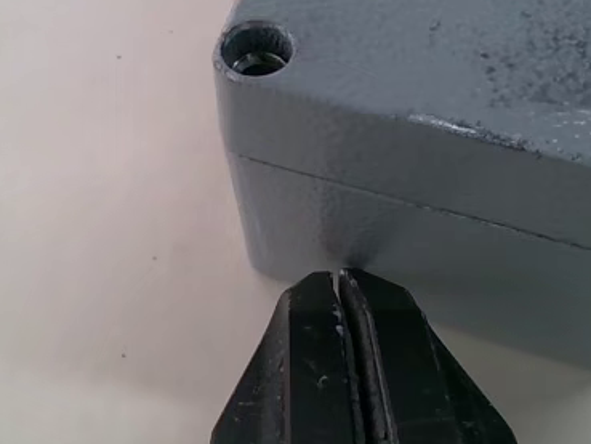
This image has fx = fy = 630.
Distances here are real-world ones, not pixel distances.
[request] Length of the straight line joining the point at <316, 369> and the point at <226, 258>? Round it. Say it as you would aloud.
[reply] Four centimetres.
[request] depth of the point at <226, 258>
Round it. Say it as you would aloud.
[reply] Eleven centimetres.
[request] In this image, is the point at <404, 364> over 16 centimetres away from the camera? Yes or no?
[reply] No.
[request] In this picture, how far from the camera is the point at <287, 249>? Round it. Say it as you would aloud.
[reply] Nine centimetres.
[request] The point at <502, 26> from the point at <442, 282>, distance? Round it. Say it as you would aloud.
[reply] Three centimetres.
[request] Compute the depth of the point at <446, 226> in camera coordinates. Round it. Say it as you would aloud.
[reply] Seven centimetres.
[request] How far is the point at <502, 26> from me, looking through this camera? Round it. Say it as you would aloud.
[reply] Seven centimetres.
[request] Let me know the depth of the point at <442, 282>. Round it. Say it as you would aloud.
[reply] Eight centimetres.
